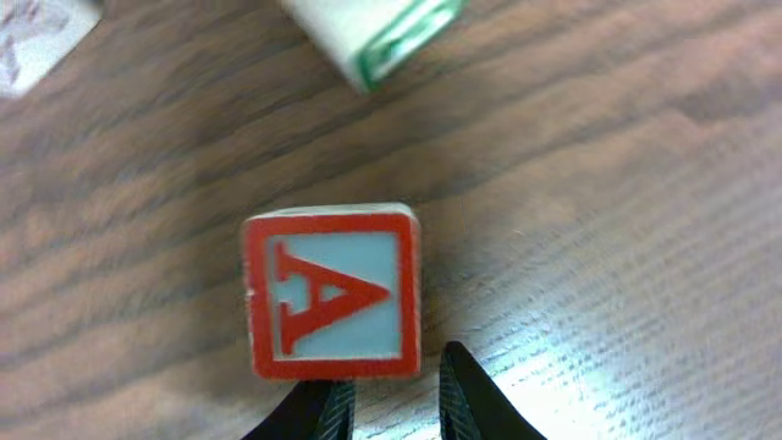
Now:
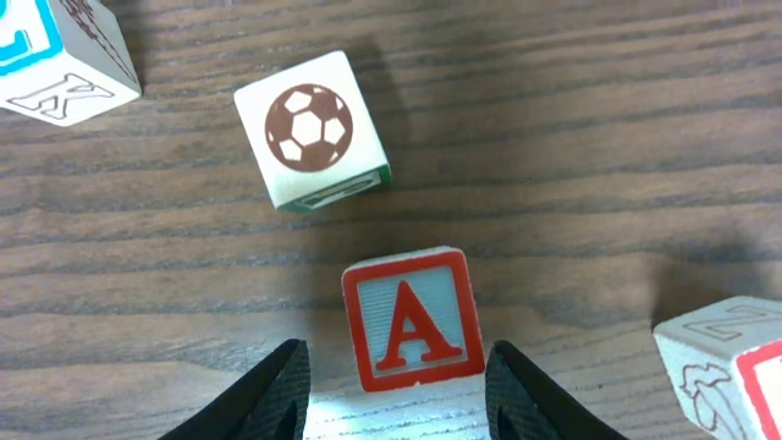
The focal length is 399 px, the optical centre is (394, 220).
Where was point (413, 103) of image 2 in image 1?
out of view
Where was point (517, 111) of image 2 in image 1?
out of view
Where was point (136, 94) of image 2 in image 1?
[96, 20]
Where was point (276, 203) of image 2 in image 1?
[349, 51]
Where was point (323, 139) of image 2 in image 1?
out of view
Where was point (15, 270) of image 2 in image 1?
[45, 290]
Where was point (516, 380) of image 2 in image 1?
on the gripper
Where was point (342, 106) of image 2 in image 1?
out of view
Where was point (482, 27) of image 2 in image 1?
out of view
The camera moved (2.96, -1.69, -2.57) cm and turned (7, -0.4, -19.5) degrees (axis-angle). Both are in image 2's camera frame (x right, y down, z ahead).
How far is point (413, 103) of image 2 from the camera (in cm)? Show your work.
In image 1: out of view, so can't triangulate
Estimated depth ≈ 12.5 cm
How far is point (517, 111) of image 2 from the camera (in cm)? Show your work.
In image 1: out of view, so can't triangulate
Estimated depth ≈ 12.4 cm
